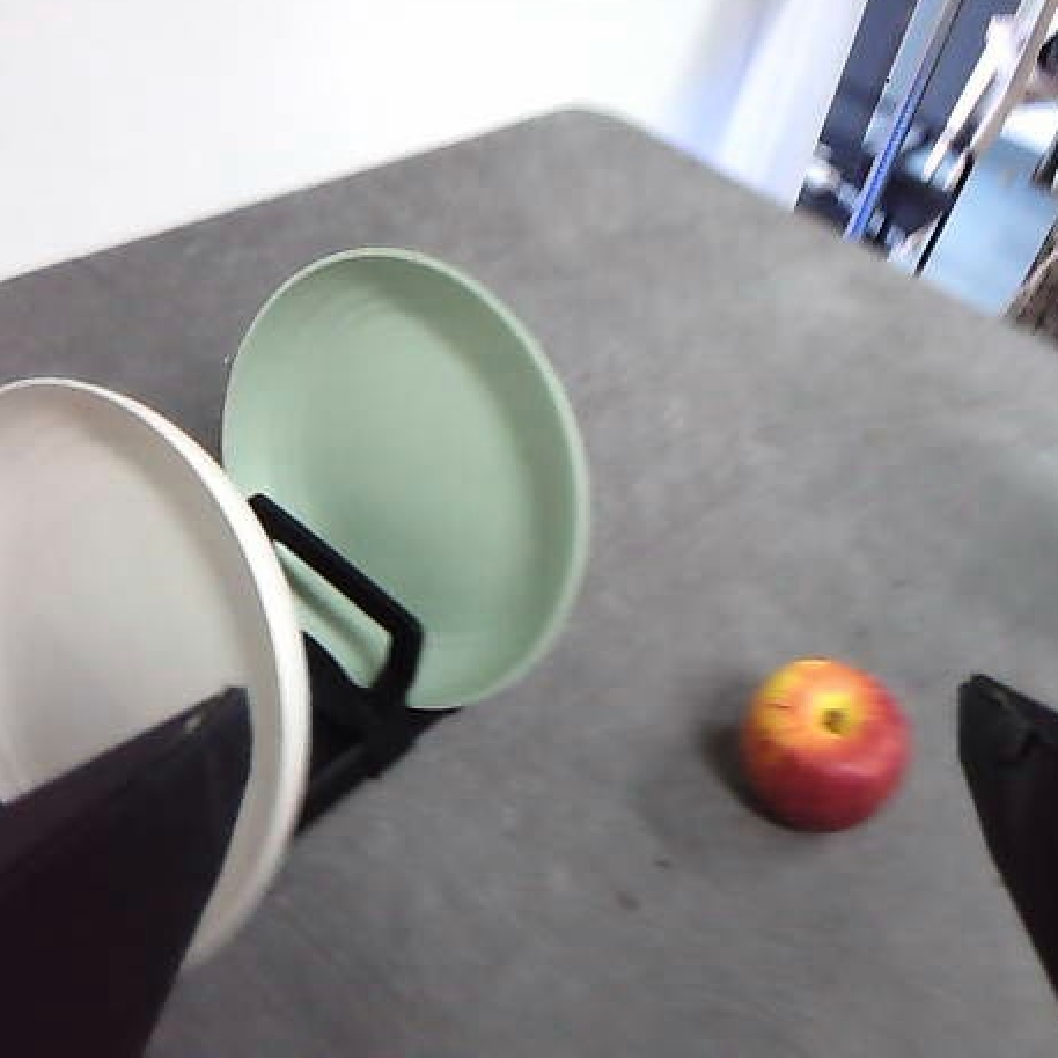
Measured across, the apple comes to 7.2 cm.
